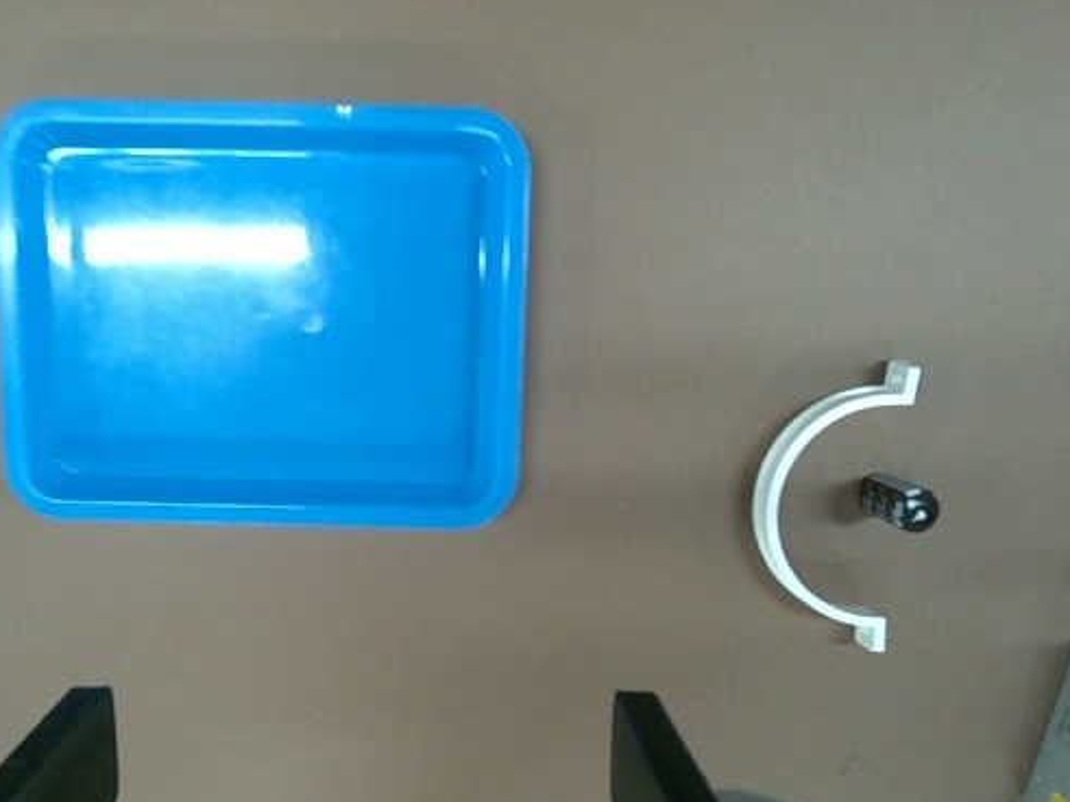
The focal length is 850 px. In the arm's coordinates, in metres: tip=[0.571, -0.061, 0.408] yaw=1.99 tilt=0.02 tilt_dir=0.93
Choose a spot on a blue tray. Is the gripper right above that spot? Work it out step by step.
Blue tray: pixel (262, 301)
Where the gripper would land: (396, 447)
Error right in the picture ~ -0.086 m
Error up in the picture ~ 0.100 m
Picture right, in the arm's axes = (cos(yaw), sin(yaw)) = (cos(1.99), sin(1.99)) = (-0.407, 0.913)
Picture up, in the arm's axes = (-sin(yaw), cos(yaw)) = (-0.913, -0.407)
Move = error right * picture right + error up * picture up = -0.086 * (-0.407, 0.913) + 0.100 * (-0.913, -0.407) = (-0.056, -0.119) m
Goal = tip + move = (0.571, -0.061) + (-0.056, -0.119) = (0.515, -0.180) m
Length of the move = sqrt((-0.056)**2 + (-0.119)**2) = 0.132 m
Lined up (within 0.02 m)? 0.132 >= 0.02, so no
